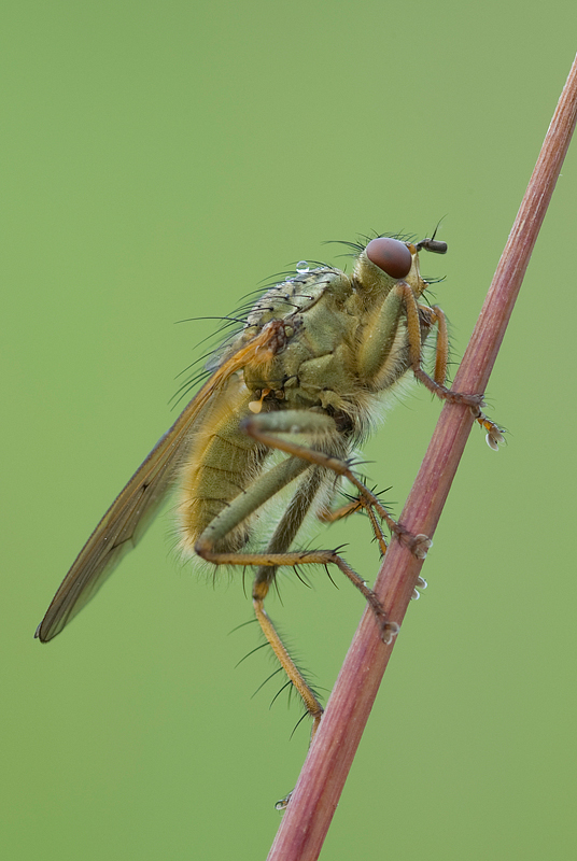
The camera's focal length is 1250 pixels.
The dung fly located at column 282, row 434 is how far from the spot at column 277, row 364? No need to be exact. Approximately 2 millimetres
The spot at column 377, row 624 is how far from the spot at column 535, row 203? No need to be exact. Approximately 8 millimetres
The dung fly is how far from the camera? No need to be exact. Approximately 27 millimetres
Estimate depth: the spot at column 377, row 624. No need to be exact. Approximately 21 millimetres
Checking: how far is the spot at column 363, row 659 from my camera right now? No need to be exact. Approximately 21 millimetres
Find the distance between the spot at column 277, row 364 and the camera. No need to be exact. Approximately 28 millimetres
